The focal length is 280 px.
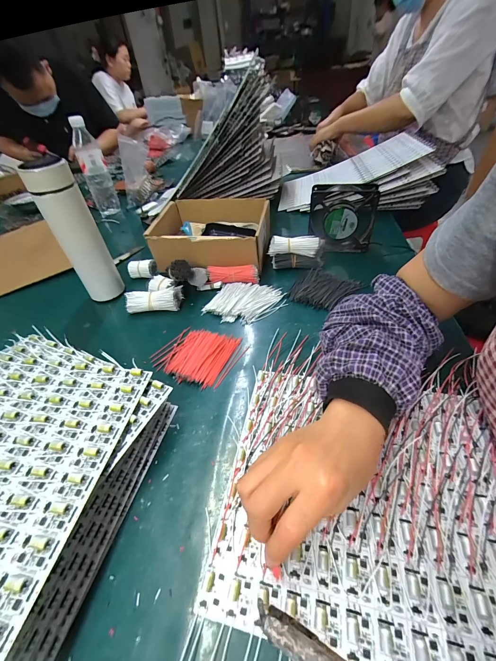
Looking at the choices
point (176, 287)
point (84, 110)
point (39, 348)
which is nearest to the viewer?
point (39, 348)

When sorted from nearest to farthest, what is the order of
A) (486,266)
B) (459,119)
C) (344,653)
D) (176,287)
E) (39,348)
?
(344,653) < (486,266) < (39,348) < (176,287) < (459,119)

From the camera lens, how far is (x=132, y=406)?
292 mm

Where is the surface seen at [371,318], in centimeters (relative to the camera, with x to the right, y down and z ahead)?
(14.1, -1.3, 32.6)

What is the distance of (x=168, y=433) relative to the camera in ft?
1.112

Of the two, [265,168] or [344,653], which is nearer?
[344,653]

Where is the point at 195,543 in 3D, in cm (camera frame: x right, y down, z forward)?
(-4.8, 19.3, 25.6)

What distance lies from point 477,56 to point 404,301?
0.909 m

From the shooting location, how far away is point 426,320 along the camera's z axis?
0.326 metres

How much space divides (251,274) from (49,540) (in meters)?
0.428

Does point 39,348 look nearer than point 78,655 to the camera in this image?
No

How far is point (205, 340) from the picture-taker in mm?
427

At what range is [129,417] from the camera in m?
0.283

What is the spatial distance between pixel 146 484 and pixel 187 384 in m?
0.126

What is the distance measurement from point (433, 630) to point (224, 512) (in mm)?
175

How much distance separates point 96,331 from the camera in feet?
1.597

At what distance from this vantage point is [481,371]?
25.3 cm

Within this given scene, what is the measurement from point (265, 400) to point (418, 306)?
0.212 metres

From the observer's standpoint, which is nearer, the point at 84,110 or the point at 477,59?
the point at 477,59

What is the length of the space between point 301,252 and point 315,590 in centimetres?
47.1

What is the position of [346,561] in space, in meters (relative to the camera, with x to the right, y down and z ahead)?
(0.081, 0.192, 0.236)

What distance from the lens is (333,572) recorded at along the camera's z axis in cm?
23.2

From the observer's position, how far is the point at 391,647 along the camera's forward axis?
20.0 cm
